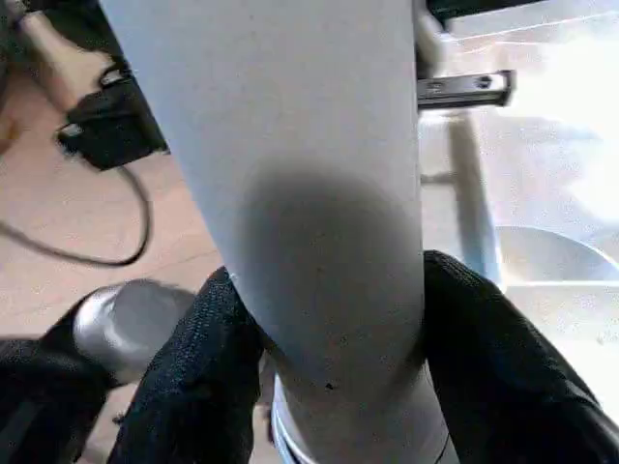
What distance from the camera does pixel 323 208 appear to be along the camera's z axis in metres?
0.06

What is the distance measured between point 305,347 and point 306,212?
3.4cm

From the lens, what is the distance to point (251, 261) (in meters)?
0.07

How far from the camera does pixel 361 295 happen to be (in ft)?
0.24

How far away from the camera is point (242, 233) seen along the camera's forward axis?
6.7 cm

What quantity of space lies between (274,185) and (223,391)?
0.129ft

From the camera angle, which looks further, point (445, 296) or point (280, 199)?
point (445, 296)

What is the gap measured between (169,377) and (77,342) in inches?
15.42

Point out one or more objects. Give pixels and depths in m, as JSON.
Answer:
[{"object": "table leg", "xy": [291, 145], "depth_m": 0.056}]

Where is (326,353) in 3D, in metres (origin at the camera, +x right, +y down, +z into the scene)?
(0.004, 0.025, 0.082)

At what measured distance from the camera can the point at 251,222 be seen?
0.213 ft

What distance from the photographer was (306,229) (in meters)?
0.06

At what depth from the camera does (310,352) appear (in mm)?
82

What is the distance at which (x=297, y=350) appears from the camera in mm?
83

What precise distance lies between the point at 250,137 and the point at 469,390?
6.0cm

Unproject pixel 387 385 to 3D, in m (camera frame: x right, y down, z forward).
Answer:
(0.019, 0.036, 0.090)
